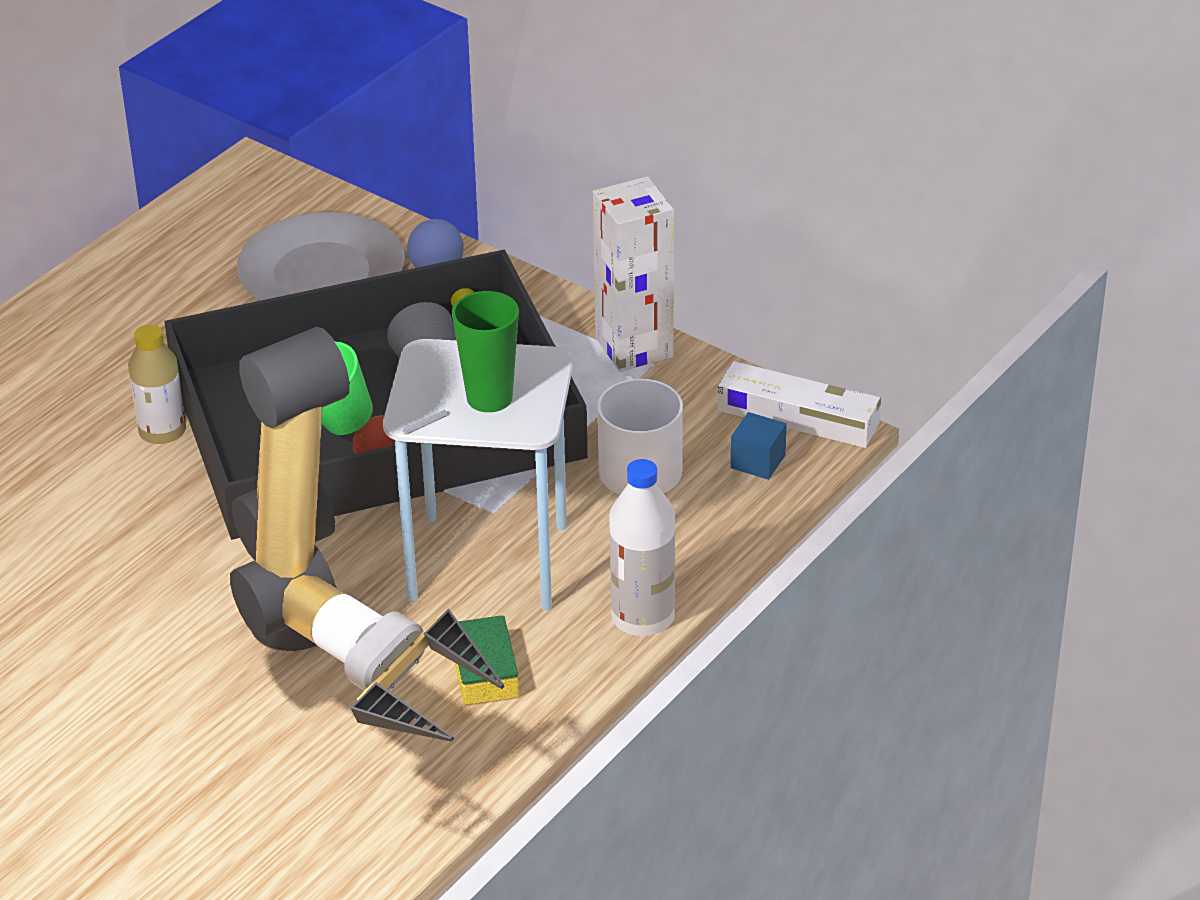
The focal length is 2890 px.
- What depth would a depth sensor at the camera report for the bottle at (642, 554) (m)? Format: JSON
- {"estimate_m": 2.89}
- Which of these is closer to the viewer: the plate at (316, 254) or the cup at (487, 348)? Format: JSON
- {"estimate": "cup"}
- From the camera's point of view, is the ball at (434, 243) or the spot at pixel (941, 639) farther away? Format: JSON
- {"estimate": "ball at (434, 243)"}
